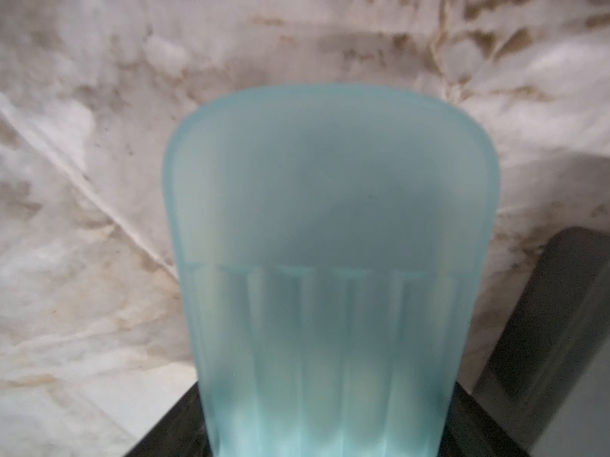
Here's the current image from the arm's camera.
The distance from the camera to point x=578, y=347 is 55 mm.
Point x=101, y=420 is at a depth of 121 mm.
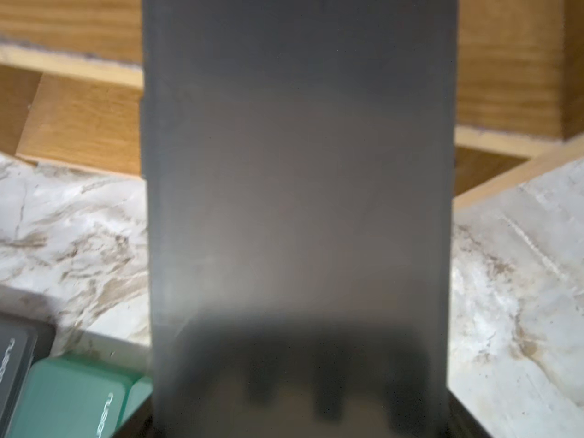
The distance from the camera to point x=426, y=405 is 68 mm.
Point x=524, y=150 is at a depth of 95 mm.
